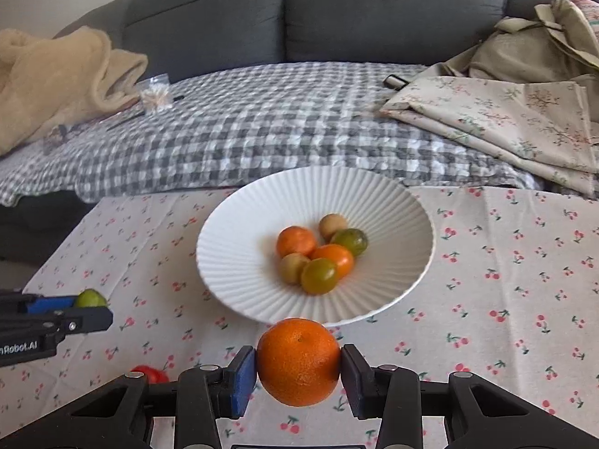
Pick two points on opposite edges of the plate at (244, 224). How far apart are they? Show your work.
Real size ≈ 21.3 cm
Edges: (197, 241), (435, 251)
Size in pixels = √((435 - 197)² + (251 - 241)²) = 238 px
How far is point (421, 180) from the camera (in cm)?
37.8
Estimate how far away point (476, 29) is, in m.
0.574
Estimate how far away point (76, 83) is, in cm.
84.2
